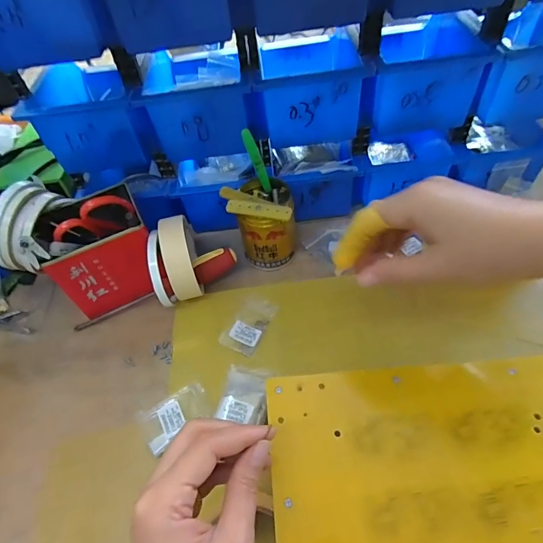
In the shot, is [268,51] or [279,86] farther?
[268,51]

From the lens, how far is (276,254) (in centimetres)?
42.6

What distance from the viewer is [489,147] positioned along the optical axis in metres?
0.48

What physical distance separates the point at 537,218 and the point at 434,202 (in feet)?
0.17

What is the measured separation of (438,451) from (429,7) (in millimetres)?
349

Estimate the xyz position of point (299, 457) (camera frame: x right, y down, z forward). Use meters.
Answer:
(0.020, 0.132, 0.268)

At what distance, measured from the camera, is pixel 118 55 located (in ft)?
1.12

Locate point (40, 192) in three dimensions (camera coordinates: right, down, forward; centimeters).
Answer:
(-24.6, -8.5, 40.2)

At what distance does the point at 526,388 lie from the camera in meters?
0.29

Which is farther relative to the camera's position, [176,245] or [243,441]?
[176,245]

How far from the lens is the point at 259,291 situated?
1.379 feet

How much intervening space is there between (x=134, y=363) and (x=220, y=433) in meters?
0.20

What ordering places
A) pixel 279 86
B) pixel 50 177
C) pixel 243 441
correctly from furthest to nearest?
pixel 50 177 > pixel 279 86 > pixel 243 441

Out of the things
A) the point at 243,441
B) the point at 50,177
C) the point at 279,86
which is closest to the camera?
the point at 243,441

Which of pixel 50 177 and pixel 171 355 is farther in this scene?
pixel 50 177

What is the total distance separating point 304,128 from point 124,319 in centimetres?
28.9

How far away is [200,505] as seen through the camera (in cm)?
24.4

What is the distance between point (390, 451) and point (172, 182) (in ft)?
1.15

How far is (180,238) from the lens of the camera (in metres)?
0.37

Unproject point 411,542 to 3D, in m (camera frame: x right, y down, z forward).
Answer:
(0.086, 0.166, 0.231)

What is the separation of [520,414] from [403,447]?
9.6cm

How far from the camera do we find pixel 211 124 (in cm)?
38.1

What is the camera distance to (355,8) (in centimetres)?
31.1
